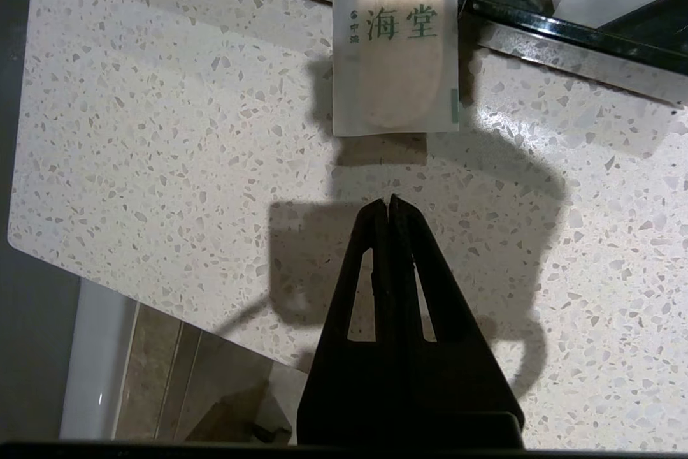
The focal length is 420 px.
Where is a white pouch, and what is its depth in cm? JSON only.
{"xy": [394, 34], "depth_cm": 11.8}
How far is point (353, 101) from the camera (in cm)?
12.7
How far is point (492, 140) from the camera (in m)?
0.162
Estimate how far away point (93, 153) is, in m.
0.199
